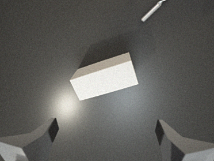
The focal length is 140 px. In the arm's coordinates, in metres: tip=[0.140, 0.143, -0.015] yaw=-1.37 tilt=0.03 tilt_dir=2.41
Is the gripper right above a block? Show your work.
Block: pixel (104, 77)
Where the gripper would land: (110, 89)
Error right in the picture: about -0.006 m
Error up in the picture: about 0.016 m
Picture right, in the arm's axes = (cos(yaw), sin(yaw)) = (cos(-1.37), sin(-1.37)) = (0.199, -0.980)
Picture up, in the arm's axes = (-sin(yaw), cos(yaw)) = (0.980, 0.199)
Move = error right * picture right + error up * picture up = -0.006 * (0.199, -0.980) + 0.016 * (0.980, 0.199) = (0.014, 0.009) m
Target = tip + move = (0.140, 0.143) + (0.014, 0.009) = (0.154, 0.152) m
Distance to move = sqrt(0.014^2 + 0.009^2) = 0.017 m
Lined up (within 0.02 m)? 0.017 < 0.02, so yes
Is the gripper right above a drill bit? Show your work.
Drill bit: pixel (158, 5)
Where the gripper would land: (110, 89)
Error right in the picture: about 0.059 m
Error up in the picture: about 0.100 m
Picture right, in the arm's axes = (cos(yaw), sin(yaw)) = (cos(-1.37), sin(-1.37)) = (0.199, -0.980)
Picture up, in the arm's axes = (-sin(yaw), cos(yaw)) = (0.980, 0.199)
Move = error right * picture right + error up * picture up = 0.059 * (0.199, -0.980) + 0.100 * (0.980, 0.199) = (0.110, -0.038) m
Target = tip + move = (0.140, 0.143) + (0.110, -0.038) = (0.250, 0.105) m
Distance to move = sqrt(0.110^2 + (-0.038)^2) = 0.116 m
Lined up (within 0.02 m)? 0.116 >= 0.02, so no
